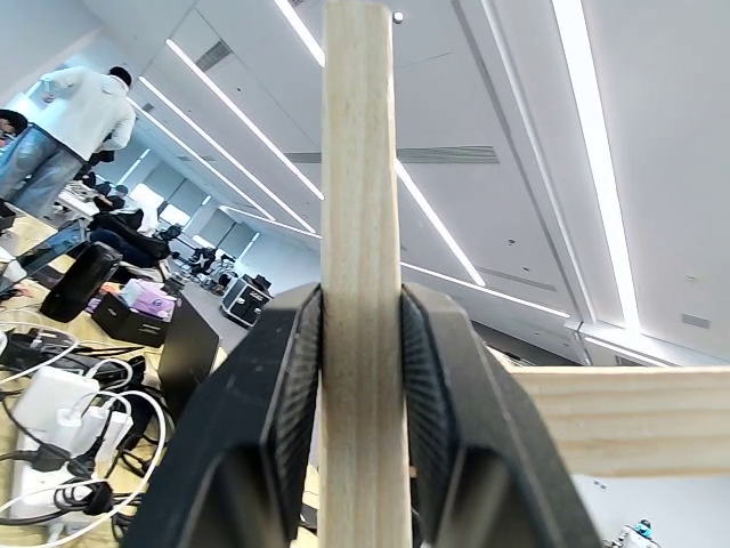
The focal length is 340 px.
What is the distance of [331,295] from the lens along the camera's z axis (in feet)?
0.301

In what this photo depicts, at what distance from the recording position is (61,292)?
859 millimetres

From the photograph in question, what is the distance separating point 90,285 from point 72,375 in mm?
510

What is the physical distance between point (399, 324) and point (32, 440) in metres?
0.582

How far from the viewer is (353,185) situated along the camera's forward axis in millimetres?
97

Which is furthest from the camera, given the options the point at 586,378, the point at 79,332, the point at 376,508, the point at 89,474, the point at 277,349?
the point at 79,332

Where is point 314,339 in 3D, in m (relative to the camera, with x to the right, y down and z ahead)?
(-0.012, 0.014, 0.083)

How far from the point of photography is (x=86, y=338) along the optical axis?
2.882ft

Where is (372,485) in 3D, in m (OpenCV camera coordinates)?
(0.002, 0.051, 0.086)

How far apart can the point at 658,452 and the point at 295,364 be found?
4.54 inches

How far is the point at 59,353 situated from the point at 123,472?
32.1 centimetres

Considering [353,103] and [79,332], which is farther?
[79,332]

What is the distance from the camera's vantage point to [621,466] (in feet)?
0.338

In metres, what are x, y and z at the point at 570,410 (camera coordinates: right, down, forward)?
(0.064, 0.039, 0.105)

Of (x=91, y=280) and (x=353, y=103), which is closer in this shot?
(x=353, y=103)

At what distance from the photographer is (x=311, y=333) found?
8.2 centimetres

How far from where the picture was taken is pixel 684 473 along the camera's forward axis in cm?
10.5

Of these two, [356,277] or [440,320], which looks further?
[356,277]

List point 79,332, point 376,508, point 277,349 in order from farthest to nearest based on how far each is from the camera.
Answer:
point 79,332, point 376,508, point 277,349

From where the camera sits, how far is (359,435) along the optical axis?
8.7cm

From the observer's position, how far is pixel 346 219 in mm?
94

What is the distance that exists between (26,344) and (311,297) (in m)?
0.841

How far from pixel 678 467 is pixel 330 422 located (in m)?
0.108
